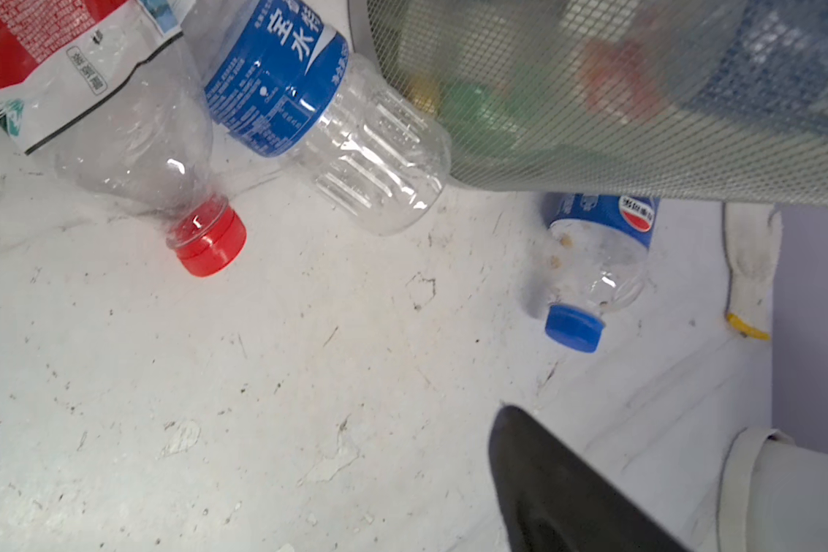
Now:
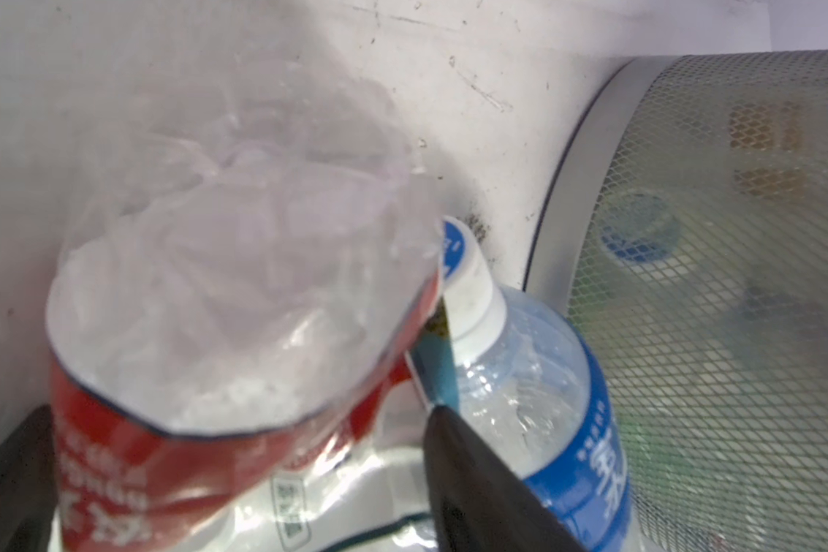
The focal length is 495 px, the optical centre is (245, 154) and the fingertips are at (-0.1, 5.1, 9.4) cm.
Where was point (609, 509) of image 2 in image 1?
[302, 56]
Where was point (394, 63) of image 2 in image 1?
out of view
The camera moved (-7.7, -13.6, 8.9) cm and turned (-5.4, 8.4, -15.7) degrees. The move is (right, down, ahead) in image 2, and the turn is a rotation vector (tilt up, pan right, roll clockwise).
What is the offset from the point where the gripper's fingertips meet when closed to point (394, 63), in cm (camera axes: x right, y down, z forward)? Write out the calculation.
Match in image 1: out of view, so can't triangulate
Depth by eye ≈ 13.5 cm
Right of the camera ≈ 4.1 cm
Down from the camera ≈ -2.3 cm
Offset = (right, down, depth) − fingertips = (4.1, -2.3, 13.5) − (-0.1, 5.1, 9.4) = (4.2, -7.4, 4.1) cm
Between the fingers? no
